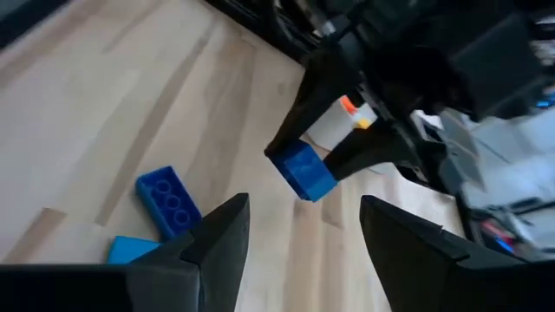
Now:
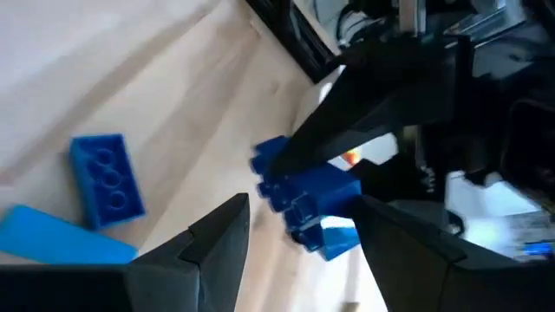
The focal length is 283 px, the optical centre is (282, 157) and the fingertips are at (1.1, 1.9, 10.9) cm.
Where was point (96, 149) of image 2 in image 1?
[156, 181]
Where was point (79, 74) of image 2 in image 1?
[126, 126]
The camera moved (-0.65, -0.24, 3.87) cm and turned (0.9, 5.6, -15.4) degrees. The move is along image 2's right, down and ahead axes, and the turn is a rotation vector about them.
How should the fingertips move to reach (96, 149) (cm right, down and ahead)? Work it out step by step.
Match in image 1: (156, 181)
Lens distortion: small
With the camera's turn undone = (156, 181) rotated by (-0.9, -5.6, 15.4) degrees = (119, 147)
Shift in x = 119 − 96 = 23 px
Pixels from centre = 119 − 282 = -163 px
Depth = (focal length × move right − pixels from centre × move ahead) / shift = (283 × (-0.65) − (-163) × 3.87) / 23 = (-183.95 − (-630.81)) / 23 = 446.86 / 23 = 19.4 cm
Right of the camera ≈ -12.9 cm
Down from the camera ≈ -0.5 cm
Offset = (right, down, depth) − fingertips = (-12.9, -0.5, 19.4) − (1.1, 1.9, 10.9) = (-14.0, -2.4, 8.5) cm
Between the fingers? no
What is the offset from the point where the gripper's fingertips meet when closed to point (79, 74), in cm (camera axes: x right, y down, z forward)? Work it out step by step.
Match in image 1: (126, 126)
Lens distortion: small, but there's too little parallax to triangulate reliably
Estimated depth ≈ 21.7 cm
Right of the camera ≈ -15.8 cm
Down from the camera ≈ -6.4 cm
Offset = (right, down, depth) − fingertips = (-15.8, -6.4, 21.7) − (1.1, 1.9, 10.9) = (-16.9, -8.3, 10.8) cm
Between the fingers? no
